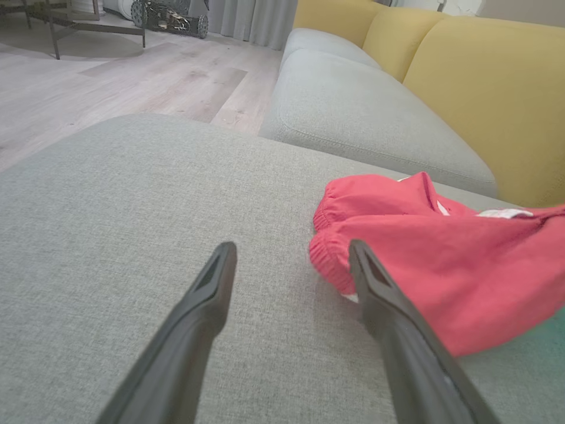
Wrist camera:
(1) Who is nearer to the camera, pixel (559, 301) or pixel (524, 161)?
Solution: pixel (559, 301)
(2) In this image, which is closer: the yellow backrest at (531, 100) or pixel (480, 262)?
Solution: pixel (480, 262)
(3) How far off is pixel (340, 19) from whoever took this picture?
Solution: 247.0 centimeters
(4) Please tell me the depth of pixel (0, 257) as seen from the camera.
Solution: 18.8 centimeters
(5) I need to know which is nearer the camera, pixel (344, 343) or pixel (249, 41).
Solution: pixel (344, 343)
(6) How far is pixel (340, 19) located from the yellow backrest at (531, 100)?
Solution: 227.1 centimeters
